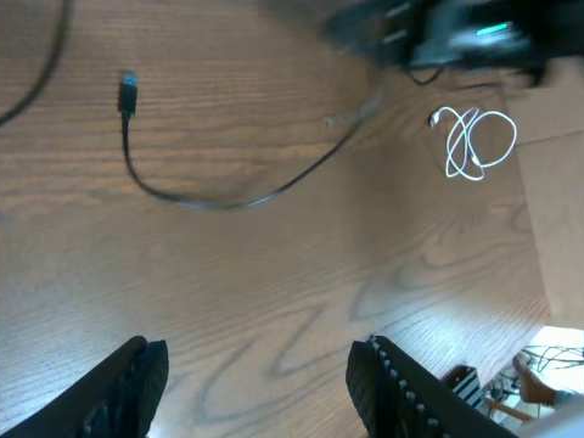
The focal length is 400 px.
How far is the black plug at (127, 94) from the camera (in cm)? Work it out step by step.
Actual size ≈ 4.3 cm
Edges: (127, 73), (127, 116)
Size in the image = 116 − 73 = 43 px
Distance = focal length × actual size / size in the image = 400 × 4.3 / 43 = 40.0 cm
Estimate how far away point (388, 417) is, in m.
0.082
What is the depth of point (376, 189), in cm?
56.9
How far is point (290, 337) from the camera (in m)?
0.461
